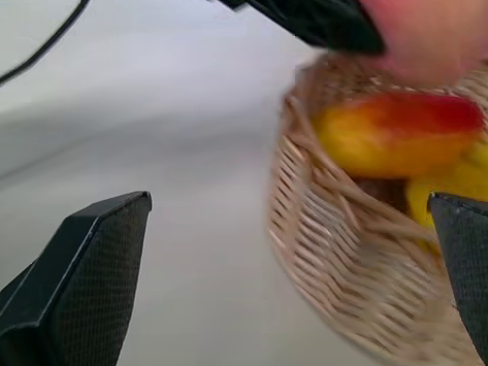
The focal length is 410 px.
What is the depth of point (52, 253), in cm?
6.7
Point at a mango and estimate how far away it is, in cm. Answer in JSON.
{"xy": [396, 134], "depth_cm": 21.8}
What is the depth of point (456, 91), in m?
0.302
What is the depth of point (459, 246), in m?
0.089
